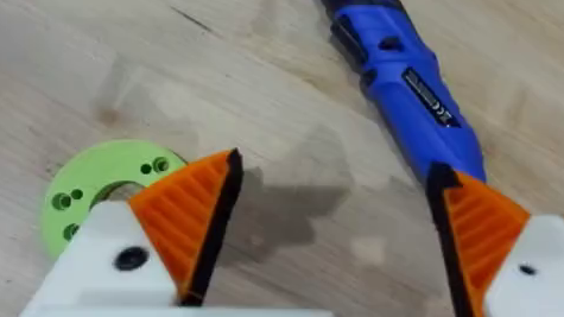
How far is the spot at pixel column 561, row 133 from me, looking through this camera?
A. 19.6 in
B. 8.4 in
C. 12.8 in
C. 12.8 in
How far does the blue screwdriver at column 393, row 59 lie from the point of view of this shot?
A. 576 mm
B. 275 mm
B. 275 mm
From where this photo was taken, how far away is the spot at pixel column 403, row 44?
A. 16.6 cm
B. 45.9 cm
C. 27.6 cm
C. 27.6 cm
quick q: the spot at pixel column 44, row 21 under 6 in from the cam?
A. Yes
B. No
B. No
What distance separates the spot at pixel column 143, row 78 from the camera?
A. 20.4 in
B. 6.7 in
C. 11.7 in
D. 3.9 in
C. 11.7 in
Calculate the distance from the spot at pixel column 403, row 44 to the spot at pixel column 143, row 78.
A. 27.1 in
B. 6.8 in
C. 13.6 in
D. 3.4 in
B. 6.8 in
